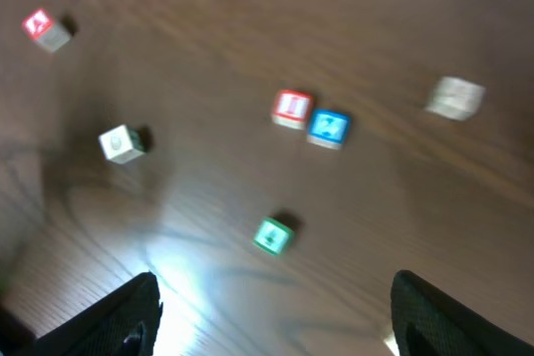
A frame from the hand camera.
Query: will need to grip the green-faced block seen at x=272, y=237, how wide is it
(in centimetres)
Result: 3.1
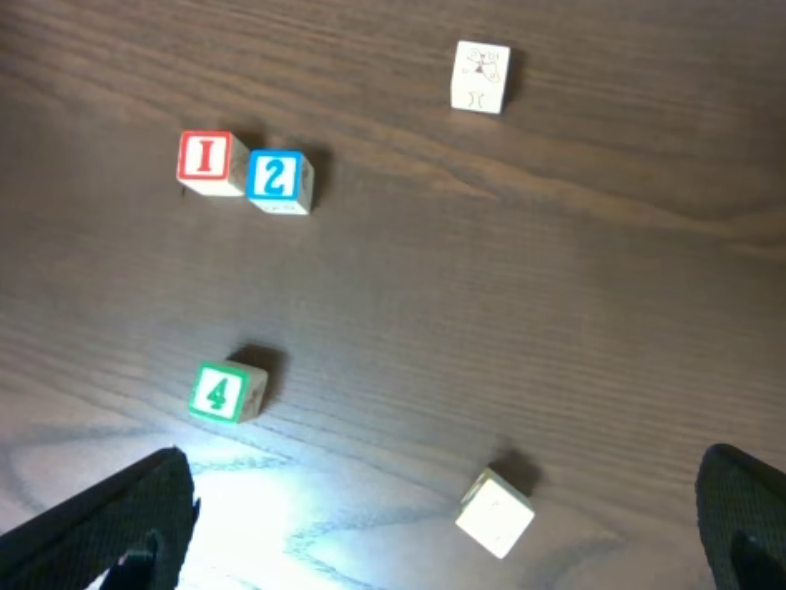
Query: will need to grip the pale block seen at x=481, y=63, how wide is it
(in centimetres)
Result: 3.0
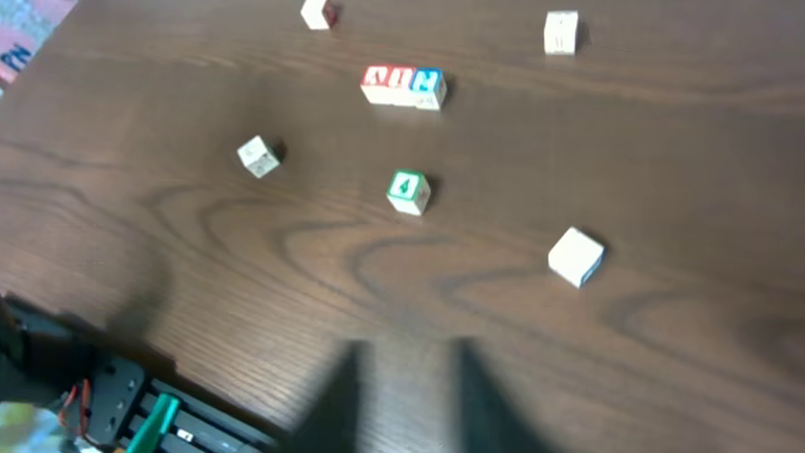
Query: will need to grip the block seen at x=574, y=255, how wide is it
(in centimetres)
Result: 3.3
